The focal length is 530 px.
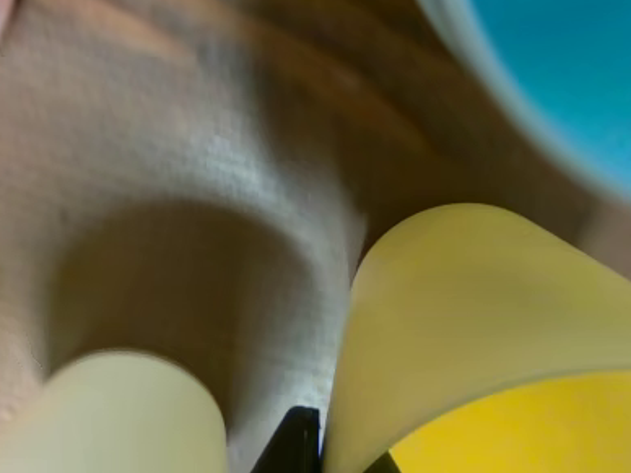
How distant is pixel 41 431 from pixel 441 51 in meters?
0.127

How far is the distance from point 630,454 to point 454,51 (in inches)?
3.90

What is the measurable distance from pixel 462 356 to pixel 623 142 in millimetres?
92

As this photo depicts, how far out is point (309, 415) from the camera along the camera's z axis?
0.292 feet

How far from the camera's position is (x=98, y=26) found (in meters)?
0.122

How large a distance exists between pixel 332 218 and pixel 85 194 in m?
0.065

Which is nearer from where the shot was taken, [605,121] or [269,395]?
[605,121]

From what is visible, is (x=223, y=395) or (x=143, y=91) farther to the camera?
(x=223, y=395)

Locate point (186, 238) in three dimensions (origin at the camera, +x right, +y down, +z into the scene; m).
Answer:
(-0.035, 0.000, 0.142)

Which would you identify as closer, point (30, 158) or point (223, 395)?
point (30, 158)

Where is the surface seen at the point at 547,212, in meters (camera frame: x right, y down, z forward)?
(0.061, -0.006, 0.138)

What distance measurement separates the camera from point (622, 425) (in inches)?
4.69

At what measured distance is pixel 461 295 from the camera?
88 mm

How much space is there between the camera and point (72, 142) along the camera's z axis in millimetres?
133

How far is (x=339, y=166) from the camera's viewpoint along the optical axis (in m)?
0.134

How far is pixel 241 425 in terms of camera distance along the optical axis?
167 mm

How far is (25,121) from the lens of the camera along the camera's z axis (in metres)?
0.130

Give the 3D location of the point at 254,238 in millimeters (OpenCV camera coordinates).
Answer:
(-16, 0, 142)

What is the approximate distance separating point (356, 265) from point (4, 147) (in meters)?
0.096

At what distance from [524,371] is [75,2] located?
0.394ft

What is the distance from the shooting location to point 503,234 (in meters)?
0.115
